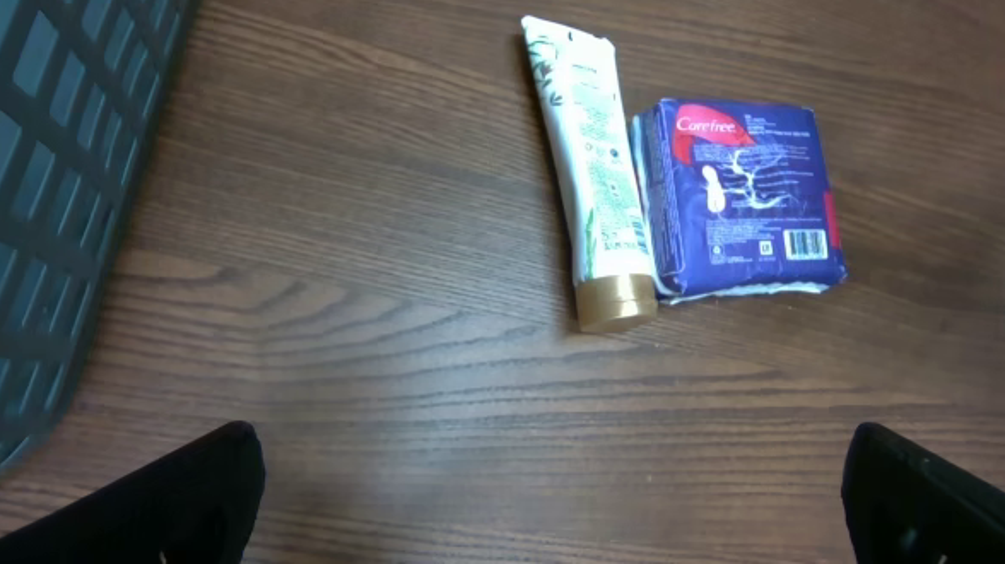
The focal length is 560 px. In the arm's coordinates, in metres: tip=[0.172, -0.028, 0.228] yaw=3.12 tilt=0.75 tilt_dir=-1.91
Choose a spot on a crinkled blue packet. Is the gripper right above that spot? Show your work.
Crinkled blue packet: pixel (737, 202)
Where the gripper would land: (422, 415)
Error right in the picture ≈ 0.176 m
Error up in the picture ≈ 0.129 m
Picture right, in the arm's axes = (cos(yaw), sin(yaw)) = (cos(3.12), sin(3.12)) = (-1.000, 0.022)
Picture up, in the arm's axes = (-sin(yaw), cos(yaw)) = (-0.022, -1.000)
Move = error right * picture right + error up * picture up = 0.176 * (-1.000, 0.022) + 0.129 * (-0.022, -1.000) = (-0.179, -0.125) m
Target = tip + move = (0.172, -0.028) + (-0.179, -0.125) = (-0.007, -0.153) m
Length of the move = sqrt((-0.179)^2 + (-0.125)^2) = 0.218 m
Lined up (within 0.02 m)? 0.218 >= 0.02, so no
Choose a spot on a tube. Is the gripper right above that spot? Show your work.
Tube: pixel (573, 67)
Where the gripper would land: (422, 415)
Error right in the picture ≈ 0.079 m
Error up in the picture ≈ 0.222 m
Picture right, in the arm's axes = (cos(yaw), sin(yaw)) = (cos(3.12), sin(3.12)) = (-1.000, 0.022)
Picture up, in the arm's axes = (-sin(yaw), cos(yaw)) = (-0.022, -1.000)
Move = error right * picture right + error up * picture up = 0.079 * (-1.000, 0.022) + 0.222 * (-0.022, -1.000) = (-0.084, -0.220) m
Target = tip + move = (0.172, -0.028) + (-0.084, -0.220) = (0.088, -0.248) m
Length of the move = sqrt((-0.084)^2 + (-0.220)^2) = 0.235 m
Lined up (within 0.02 m)? 0.235 >= 0.02, so no
